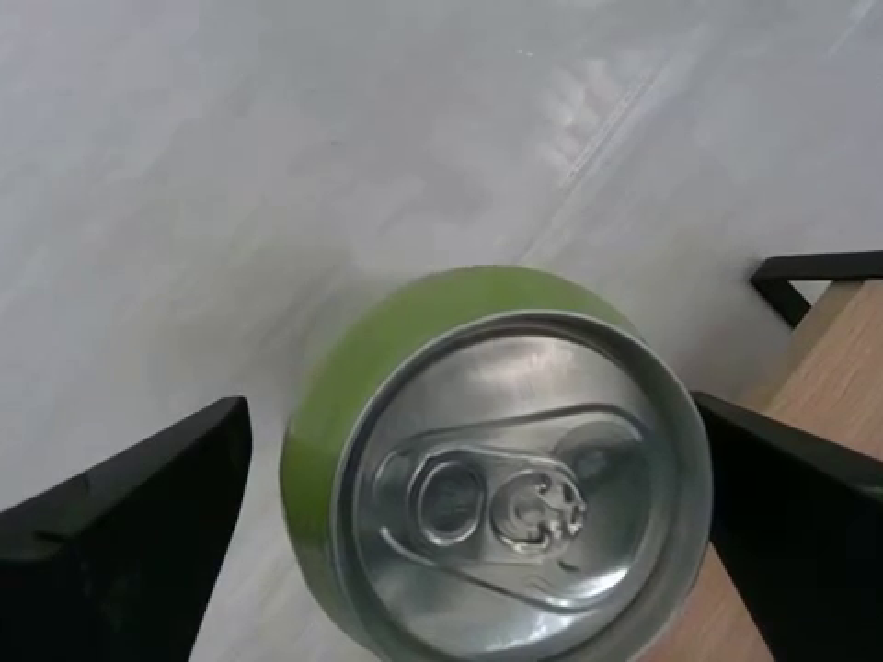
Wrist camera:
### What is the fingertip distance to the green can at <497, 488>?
My estimate: 26 millimetres.

